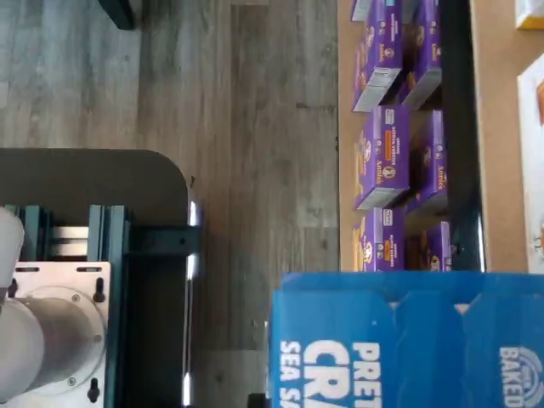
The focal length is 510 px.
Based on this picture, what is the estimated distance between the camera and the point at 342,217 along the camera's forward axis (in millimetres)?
1006

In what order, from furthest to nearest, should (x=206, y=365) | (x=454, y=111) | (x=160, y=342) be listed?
(x=206, y=365)
(x=160, y=342)
(x=454, y=111)

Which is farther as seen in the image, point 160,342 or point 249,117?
point 249,117

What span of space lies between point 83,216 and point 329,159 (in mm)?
550

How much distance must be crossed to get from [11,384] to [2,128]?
0.818 meters

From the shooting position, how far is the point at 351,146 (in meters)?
1.034

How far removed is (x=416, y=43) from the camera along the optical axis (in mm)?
933

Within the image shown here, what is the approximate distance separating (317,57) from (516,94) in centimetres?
82.8

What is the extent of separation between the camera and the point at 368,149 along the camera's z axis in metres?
0.863

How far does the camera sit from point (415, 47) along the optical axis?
93.9 cm

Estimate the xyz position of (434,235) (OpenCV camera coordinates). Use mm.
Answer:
(252, 37, 832)

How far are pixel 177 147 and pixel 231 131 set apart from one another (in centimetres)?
12.1

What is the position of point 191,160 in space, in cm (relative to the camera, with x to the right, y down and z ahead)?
(-18.6, -11.2, 108.7)

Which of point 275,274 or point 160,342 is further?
point 275,274

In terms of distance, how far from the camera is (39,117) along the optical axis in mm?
1099

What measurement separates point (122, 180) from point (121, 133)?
40.6 centimetres

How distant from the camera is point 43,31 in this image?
1.140 meters

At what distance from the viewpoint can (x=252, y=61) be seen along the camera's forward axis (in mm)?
1133

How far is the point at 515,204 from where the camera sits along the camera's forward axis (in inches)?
13.50

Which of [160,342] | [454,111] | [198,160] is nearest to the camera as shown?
[454,111]

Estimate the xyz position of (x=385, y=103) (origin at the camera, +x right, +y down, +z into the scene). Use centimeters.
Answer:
(21.5, -22.2, 104.0)

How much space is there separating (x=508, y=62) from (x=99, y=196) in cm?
55.4
